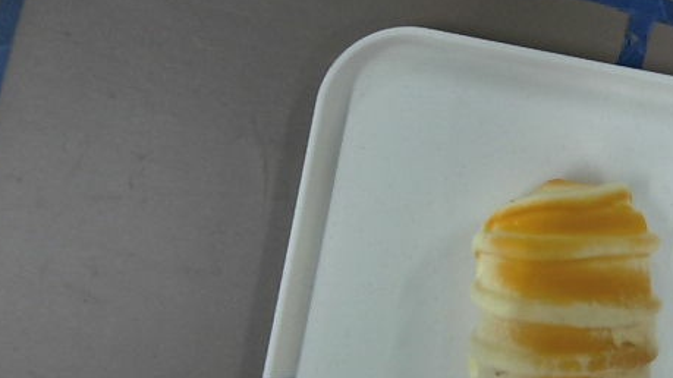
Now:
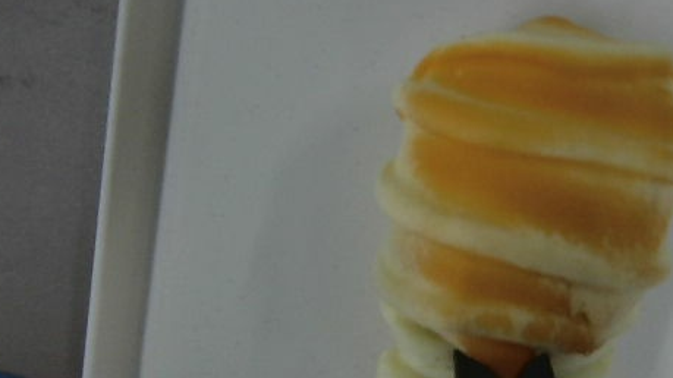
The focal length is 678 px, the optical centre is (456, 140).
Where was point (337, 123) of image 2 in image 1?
[424, 292]
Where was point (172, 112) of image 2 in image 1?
[313, 287]
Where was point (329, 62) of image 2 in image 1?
[419, 252]
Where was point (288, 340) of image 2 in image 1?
out of view
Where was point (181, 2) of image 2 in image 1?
[324, 216]
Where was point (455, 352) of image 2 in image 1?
moved
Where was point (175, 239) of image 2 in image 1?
[309, 376]
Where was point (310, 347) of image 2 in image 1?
out of view
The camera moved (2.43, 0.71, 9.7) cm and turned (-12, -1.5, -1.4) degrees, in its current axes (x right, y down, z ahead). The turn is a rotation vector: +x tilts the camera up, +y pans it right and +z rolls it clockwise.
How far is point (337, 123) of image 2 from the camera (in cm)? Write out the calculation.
Match in image 1: (424, 292)
Lens distortion: small
Without the rotation = (424, 292) rotated by (12, 1.5, 1.4) degrees = (440, 147)
Disparity in x = 440 - 337 = 103 px
Pixels from centre = 440 - 456 = -16 px
Depth = (focal length * move right - pixels from centre * move ahead) / disparity = (678 * 2.43 - (-16) * 9.7) / 103 = (1647.54 - (-155.2)) / 103 = 1802.74 / 103 = 17.5 cm
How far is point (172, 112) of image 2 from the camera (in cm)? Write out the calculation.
Match in image 1: (313, 287)
Lens distortion: small
Without the rotation = (313, 287) rotated by (12, 1.5, 1.4) degrees = (333, 139)
Disparity in x = 333 - 172 = 161 px
Pixels from centre = 333 - 456 = -123 px
Depth = (focal length * move right - pixels from centre * move ahead) / disparity = (678 * 2.43 - (-123) * 9.7) / 161 = (1647.54 - (-1193.1)) / 161 = 2840.64 / 161 = 17.6 cm
